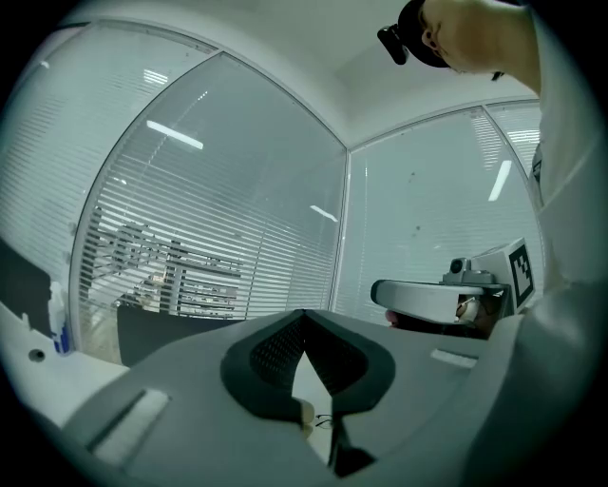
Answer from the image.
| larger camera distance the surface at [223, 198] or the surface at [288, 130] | surface at [288, 130] |
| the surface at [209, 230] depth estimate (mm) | 451 |
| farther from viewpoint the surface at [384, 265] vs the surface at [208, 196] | surface at [384, 265] |
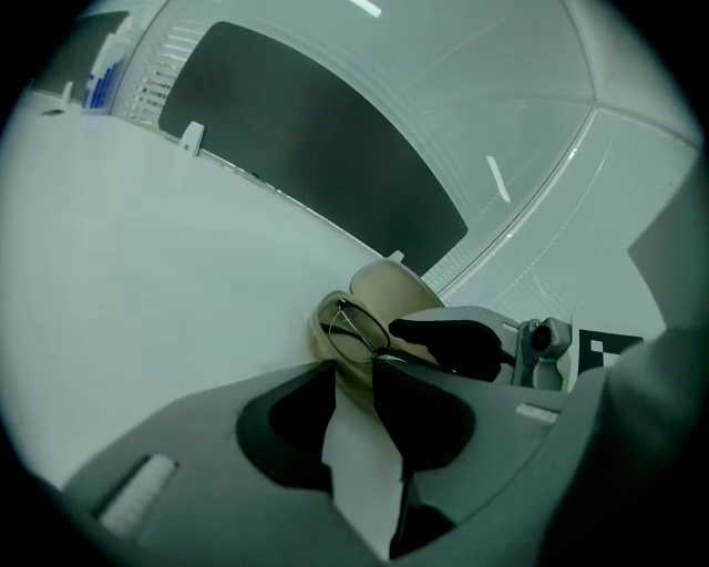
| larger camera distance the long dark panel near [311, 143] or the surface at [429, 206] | surface at [429, 206] |
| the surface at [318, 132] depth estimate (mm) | 231 |
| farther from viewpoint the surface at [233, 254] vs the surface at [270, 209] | surface at [270, 209] |
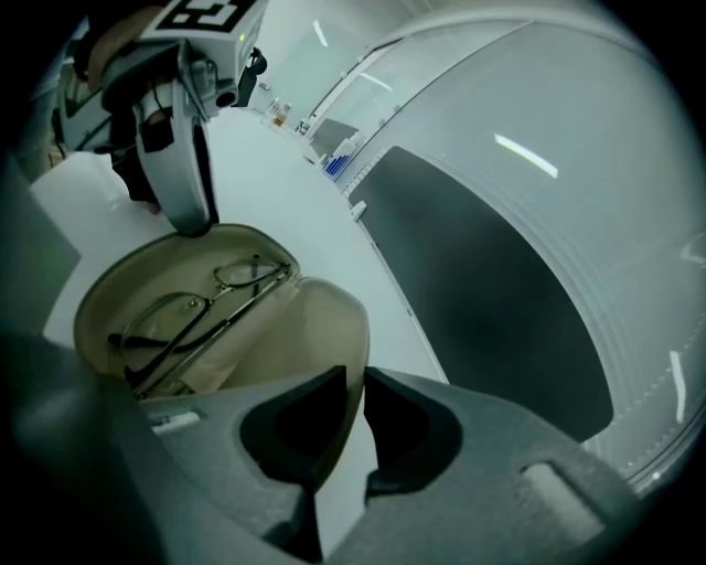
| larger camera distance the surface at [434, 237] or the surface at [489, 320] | surface at [434, 237] |
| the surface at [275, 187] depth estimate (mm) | 298 |
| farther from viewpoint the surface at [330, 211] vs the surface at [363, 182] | surface at [363, 182] |
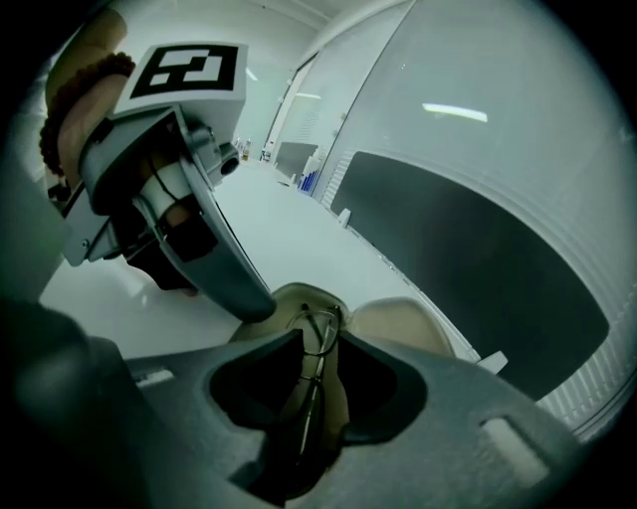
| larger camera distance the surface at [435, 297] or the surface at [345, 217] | surface at [345, 217] |
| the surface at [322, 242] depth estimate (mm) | 344 |
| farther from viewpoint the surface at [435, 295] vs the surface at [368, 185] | surface at [368, 185] |
